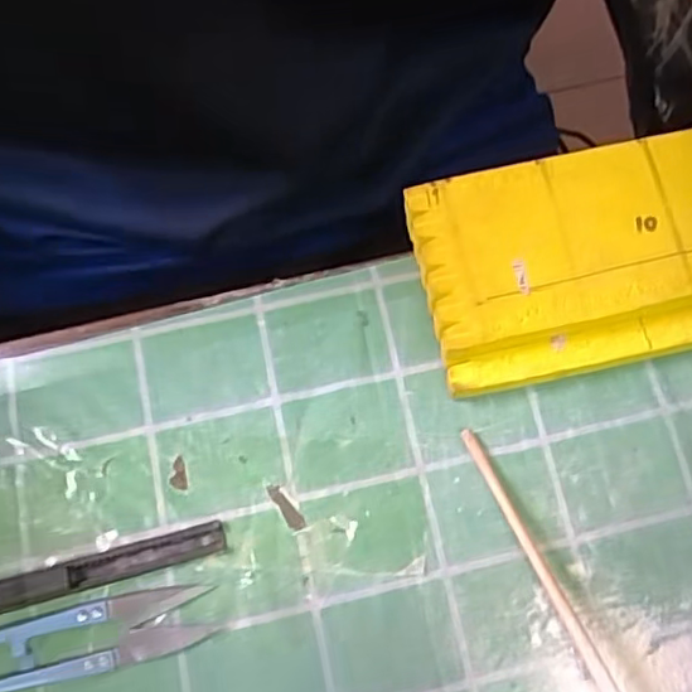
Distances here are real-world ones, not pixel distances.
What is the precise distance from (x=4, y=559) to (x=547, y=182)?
241mm

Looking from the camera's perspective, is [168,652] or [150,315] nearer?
[168,652]

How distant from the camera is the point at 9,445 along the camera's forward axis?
11.20 inches

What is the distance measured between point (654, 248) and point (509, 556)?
126 millimetres

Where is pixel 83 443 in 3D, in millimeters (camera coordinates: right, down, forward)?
(-97, 37, 283)

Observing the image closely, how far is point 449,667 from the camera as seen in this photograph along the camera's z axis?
0.243m

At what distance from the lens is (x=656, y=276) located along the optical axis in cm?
25.8

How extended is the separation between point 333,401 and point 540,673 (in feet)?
0.407

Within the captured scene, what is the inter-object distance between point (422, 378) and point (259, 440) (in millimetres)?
66

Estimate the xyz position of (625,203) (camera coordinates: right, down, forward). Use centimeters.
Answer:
(10.6, -5.4, 26.9)

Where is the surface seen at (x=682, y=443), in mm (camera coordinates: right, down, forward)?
(127, 36, 259)

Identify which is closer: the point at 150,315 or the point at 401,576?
the point at 401,576

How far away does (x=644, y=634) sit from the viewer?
24.0 cm

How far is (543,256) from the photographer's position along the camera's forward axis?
26.4 cm

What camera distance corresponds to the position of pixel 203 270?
401 mm

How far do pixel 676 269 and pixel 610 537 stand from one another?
0.335 ft

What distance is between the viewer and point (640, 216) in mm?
267

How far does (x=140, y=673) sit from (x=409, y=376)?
0.142 meters

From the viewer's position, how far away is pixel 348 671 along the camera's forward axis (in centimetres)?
24.5

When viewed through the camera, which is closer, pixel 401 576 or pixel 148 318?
pixel 401 576

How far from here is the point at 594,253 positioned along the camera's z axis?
0.263 metres
